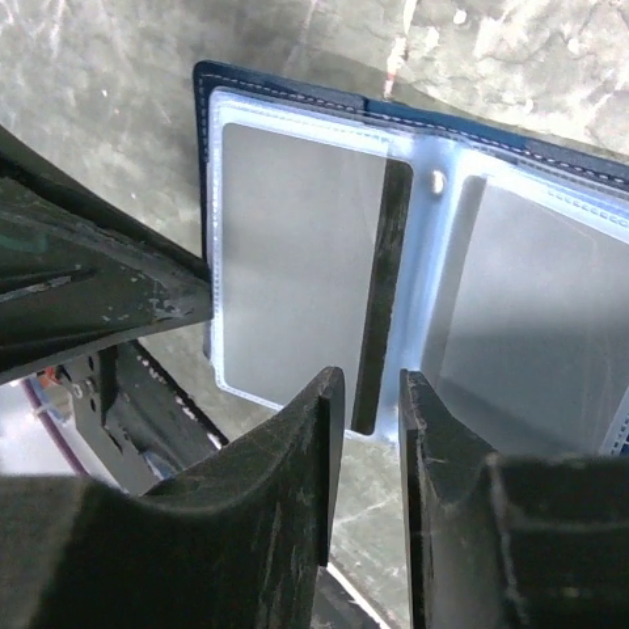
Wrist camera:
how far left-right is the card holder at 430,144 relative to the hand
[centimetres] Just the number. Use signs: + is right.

1.4

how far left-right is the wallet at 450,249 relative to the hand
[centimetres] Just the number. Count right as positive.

1.9

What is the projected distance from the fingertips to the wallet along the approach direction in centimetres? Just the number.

1.8

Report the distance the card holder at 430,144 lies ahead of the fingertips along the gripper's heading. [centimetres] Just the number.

3.4

